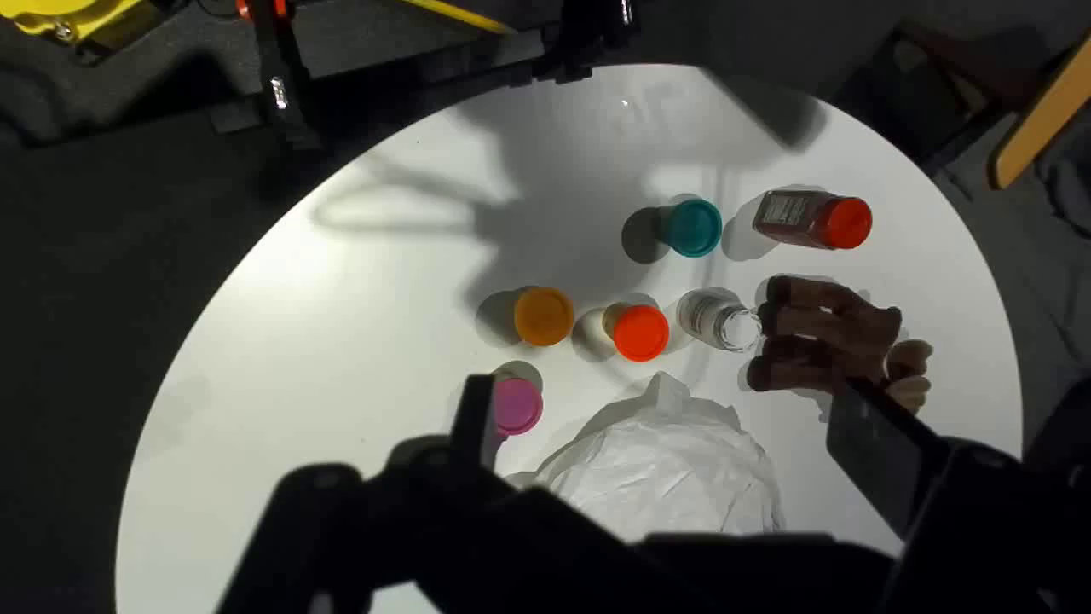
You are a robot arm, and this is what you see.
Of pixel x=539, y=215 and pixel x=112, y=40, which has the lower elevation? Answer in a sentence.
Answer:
It's pixel x=539, y=215.
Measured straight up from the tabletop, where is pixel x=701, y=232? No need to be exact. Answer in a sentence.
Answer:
It's 2 inches up.
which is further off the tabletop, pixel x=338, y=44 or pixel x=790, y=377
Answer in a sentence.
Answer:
Pixel x=338, y=44 is higher.
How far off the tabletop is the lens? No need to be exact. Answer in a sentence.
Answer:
The camera is at 22 inches.
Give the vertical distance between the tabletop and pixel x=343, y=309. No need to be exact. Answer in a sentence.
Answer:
It's 0 inches up.
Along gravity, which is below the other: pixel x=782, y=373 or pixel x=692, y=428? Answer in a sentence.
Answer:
It's pixel x=782, y=373.
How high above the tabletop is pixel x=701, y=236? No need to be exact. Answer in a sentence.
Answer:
Its height is 2 inches.
